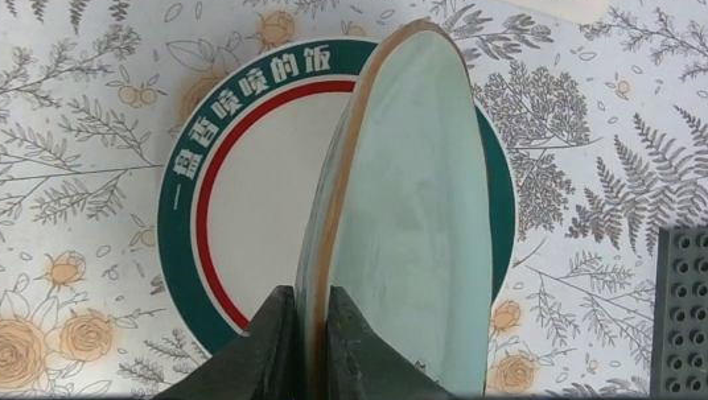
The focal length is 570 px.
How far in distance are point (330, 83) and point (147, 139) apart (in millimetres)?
103

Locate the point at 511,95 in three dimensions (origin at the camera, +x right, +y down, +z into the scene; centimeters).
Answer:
(9.4, -6.2, 35.4)

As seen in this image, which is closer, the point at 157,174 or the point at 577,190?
the point at 157,174

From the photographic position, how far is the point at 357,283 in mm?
169

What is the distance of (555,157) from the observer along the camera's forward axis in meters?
0.364

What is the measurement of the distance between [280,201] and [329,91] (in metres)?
0.065

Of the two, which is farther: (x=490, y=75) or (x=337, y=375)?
(x=490, y=75)

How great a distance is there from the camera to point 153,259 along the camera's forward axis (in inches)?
12.04

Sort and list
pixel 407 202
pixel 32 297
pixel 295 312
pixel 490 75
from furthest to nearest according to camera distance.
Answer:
pixel 490 75 → pixel 32 297 → pixel 407 202 → pixel 295 312

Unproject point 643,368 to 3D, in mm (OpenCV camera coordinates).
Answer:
(195, 114, 392)

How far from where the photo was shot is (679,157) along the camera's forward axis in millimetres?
387

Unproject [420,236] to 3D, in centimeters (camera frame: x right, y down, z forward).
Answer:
(2.4, 1.4, 21.1)

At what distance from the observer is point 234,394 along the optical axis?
0.077 m

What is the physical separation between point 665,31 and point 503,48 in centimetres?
11.2

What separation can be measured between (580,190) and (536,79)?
7.5 cm

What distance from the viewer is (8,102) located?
28.3 cm

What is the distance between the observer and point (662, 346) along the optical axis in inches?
15.13

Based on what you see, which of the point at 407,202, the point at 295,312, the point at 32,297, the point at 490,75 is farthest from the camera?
the point at 490,75

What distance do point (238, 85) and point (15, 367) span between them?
19.3cm

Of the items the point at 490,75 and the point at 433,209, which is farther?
the point at 490,75

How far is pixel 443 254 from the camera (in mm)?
223

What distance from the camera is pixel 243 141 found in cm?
29.9
